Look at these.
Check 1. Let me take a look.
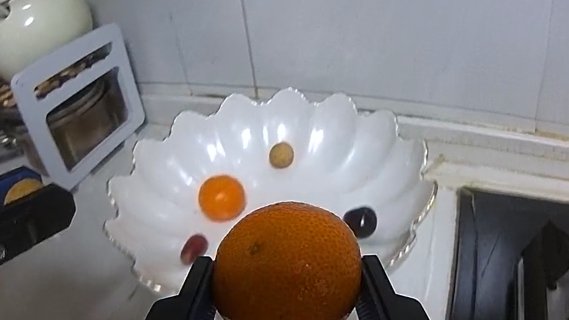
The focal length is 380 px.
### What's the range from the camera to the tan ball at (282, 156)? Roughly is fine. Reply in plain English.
It's 0.41m away.

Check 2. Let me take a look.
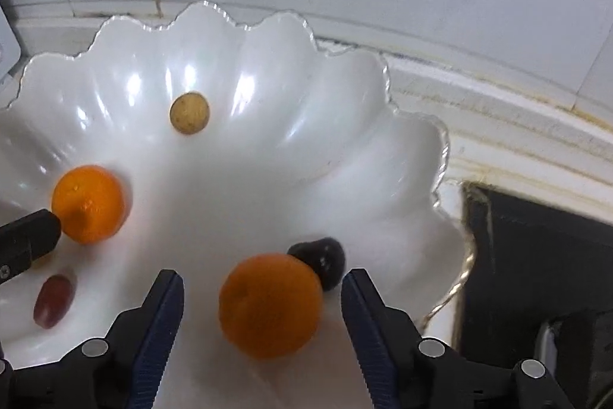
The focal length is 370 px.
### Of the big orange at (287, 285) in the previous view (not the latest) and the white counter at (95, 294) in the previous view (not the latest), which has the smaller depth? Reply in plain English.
Pretty sure it's the big orange.

